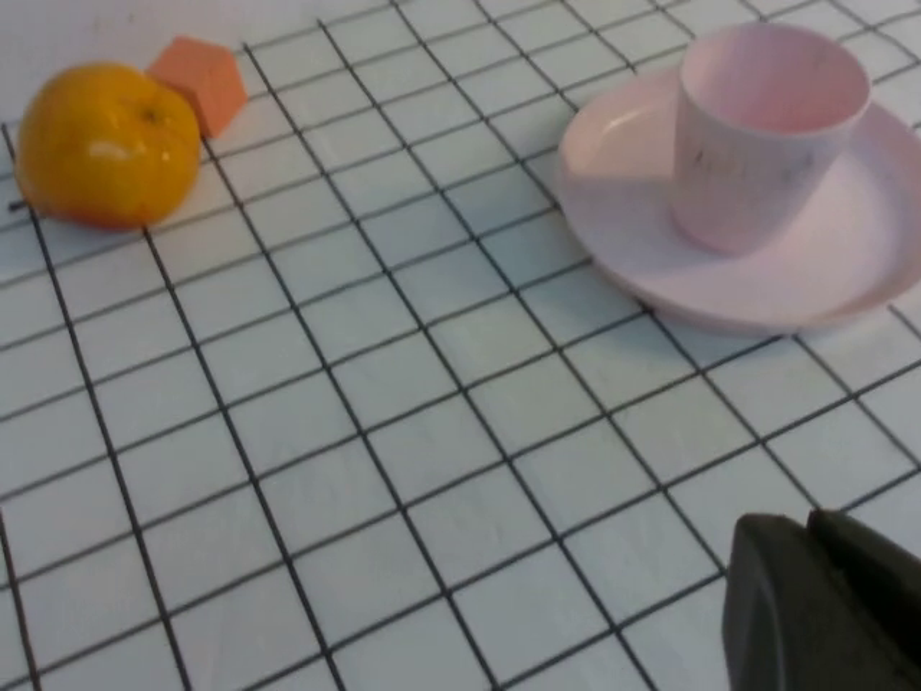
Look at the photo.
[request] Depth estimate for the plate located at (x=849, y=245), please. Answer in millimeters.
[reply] 421 mm
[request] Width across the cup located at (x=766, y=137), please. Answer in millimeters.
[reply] 71 mm
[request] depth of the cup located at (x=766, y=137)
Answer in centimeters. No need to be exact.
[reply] 35 cm
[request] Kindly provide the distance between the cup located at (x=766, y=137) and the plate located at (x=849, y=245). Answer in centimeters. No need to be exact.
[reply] 10 cm
